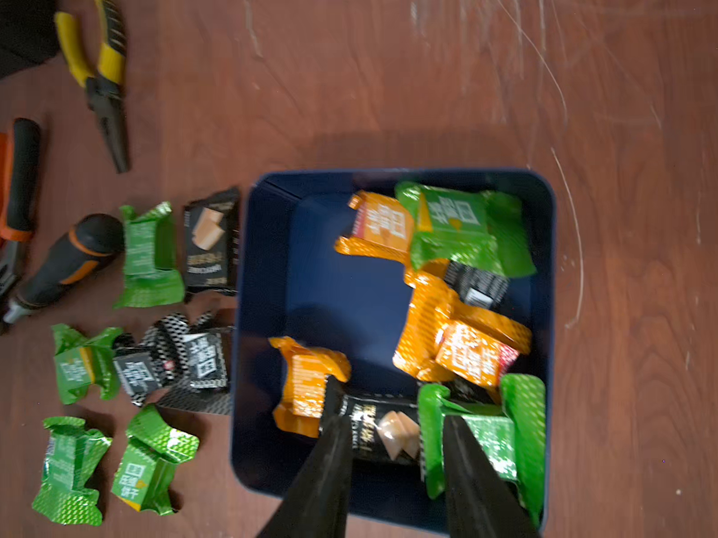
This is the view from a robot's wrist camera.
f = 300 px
Q1. If a level laser beam moves downward across the image from its top, which of the screwdriver at column 86, row 249 or the green packet at column 160, row 447 does it cross first?
A1. the screwdriver

Q2. If you rotated the image a half turn, which side of the black packet at column 212, row 215 would the screwdriver at column 86, row 249 be on, right or left?
A2. right

Q3. If a perception system reported the screwdriver at column 86, row 249's side relative to the gripper in the camera view with left and right swapped by a bug, which side would it report, left or right?
A3. right

